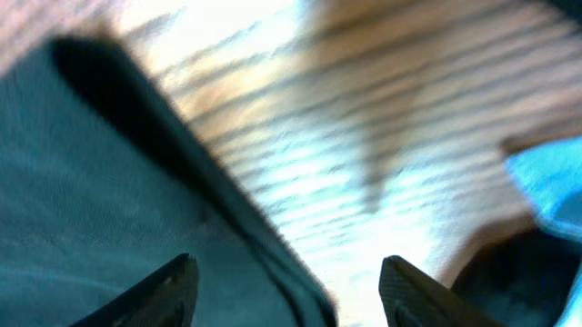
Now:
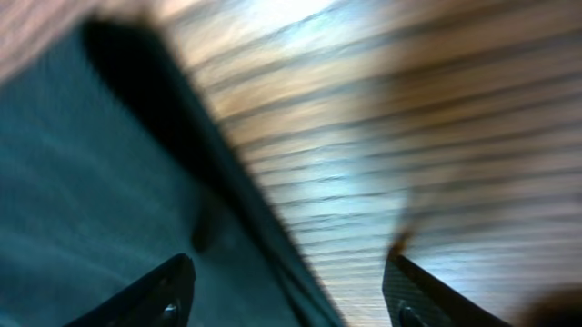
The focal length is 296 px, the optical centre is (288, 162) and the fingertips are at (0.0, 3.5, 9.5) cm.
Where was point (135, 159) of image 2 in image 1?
[113, 165]
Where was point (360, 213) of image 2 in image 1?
[325, 187]
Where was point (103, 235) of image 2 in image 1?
[85, 243]
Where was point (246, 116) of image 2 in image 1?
[211, 114]
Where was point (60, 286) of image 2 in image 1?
[40, 308]
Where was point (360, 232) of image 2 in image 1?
[328, 205]
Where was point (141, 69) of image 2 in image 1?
[107, 81]
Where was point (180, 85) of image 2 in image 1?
[147, 93]
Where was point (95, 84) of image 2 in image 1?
[69, 98]
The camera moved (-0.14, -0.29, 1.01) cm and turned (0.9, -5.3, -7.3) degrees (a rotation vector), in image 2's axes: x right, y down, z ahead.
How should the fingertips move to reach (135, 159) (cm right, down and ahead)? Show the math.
In image 1: (113, 165)
Lens distortion: small, but the point shifts too little to triangulate reliably
Depth ≈ 9.9 cm
Right of the camera = (x − centre x) × depth / focal length = (135 − 288) × 9.9 / 296 = -5.1 cm
Down from the camera = (y − centre y) × depth / focal length = (159 − 162) × 9.9 / 296 = -0.1 cm
From the fingertips = (right, down, depth) − fingertips = (-5.1, -0.1, 9.9) − (0.0, 3.5, 9.5) = (-5.1, -3.6, 0.4) cm
Between the fingers? no
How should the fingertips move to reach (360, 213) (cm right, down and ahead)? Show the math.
In image 1: (325, 187)
Lens distortion: small
Corrected for the turn = (325, 187) rotated by (-0.9, 5.3, 7.3) degrees = (349, 198)
Shift in y = 198 − 213 = -15 px
Pixels from centre = 198 − 162 = 36 px
Depth = (focal length × move down − pixels from centre × move ahead) / shift = (296 × (-0.29) − 36 × 1.01) / (-15) = (-85.84 − 36.36) / (-15) = -122.2 / (-15) = 8.1 cm
Right of the camera = (x − centre x) × depth / focal length = (360 − 288) × 8.1 / 296 = 2.0 cm
Down from the camera = (y − centre y) × depth / focal length = (213 − 162) × 8.1 / 296 = 1.4 cm
From the fingertips = (right, down, depth) − fingertips = (2.0, 1.4, 8.1) − (0.0, 3.5, 9.5) = (2.0, -2.1, -1.4) cm
Between the fingers? no
